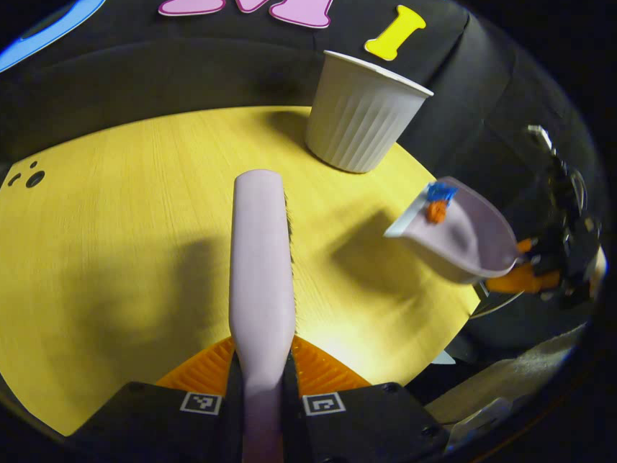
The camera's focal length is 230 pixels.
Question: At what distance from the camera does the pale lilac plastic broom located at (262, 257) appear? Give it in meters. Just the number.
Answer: 0.119

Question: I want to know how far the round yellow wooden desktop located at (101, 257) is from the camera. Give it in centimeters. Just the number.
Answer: 19.6

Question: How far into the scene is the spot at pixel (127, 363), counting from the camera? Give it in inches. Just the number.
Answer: 5.8

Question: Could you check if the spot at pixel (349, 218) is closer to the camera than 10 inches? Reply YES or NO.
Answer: NO

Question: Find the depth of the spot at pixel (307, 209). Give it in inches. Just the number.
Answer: 13.7

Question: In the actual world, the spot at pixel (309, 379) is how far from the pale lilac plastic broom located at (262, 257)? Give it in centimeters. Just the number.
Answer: 7.6

